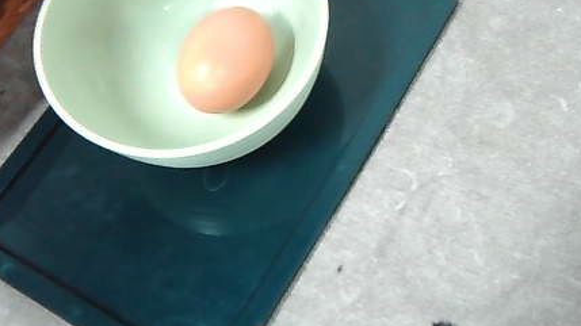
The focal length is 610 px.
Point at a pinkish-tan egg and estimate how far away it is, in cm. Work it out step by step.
Position in the image: (229, 50)
Edge pixels: (226, 8), (226, 111)
Apparent span = 111 - 8 = 103 px
Physical span: about 5.1 cm
Distance = focal length * physical span / apparent span = 610 * 5.1 / 103 = 30.2 cm
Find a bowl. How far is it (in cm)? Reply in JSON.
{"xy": [121, 10], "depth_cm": 31.4}
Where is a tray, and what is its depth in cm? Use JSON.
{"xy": [165, 261], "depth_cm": 30.2}
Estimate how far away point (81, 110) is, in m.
0.277
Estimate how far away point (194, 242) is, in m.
0.305
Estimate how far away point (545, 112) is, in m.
0.320
